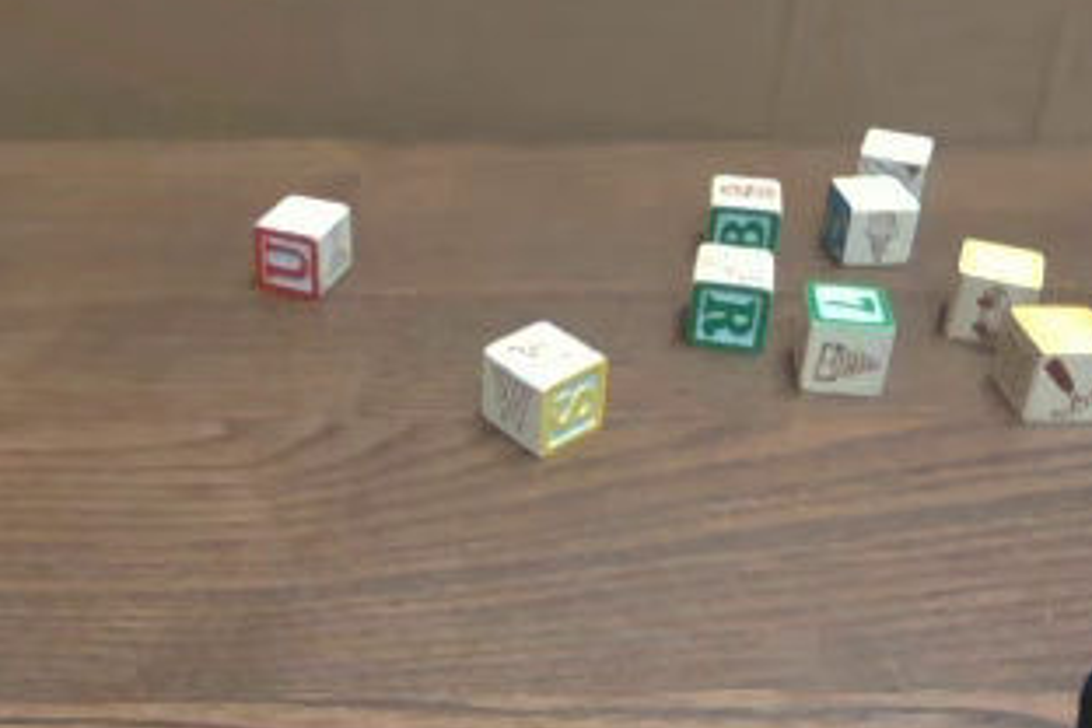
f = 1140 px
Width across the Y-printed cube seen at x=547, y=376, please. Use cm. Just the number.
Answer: 4.2
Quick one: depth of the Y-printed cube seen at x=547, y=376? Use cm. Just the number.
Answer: 37.8
